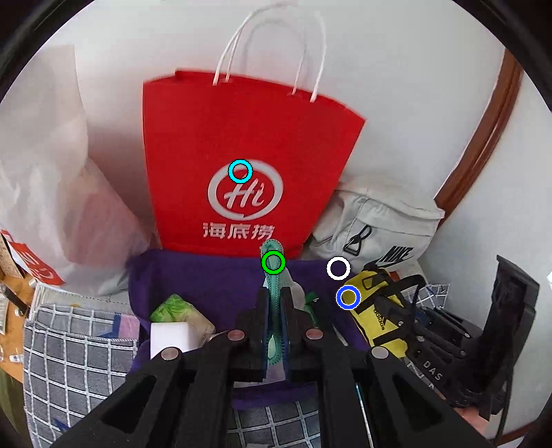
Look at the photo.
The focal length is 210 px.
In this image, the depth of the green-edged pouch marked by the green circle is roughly 4.9 in.
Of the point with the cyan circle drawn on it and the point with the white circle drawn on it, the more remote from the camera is the point with the white circle drawn on it.
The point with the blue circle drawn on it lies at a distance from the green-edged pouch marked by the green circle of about 5.7 in.
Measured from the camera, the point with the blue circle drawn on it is 8.9 in away.
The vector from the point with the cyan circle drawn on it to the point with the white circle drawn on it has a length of 9.6 in.
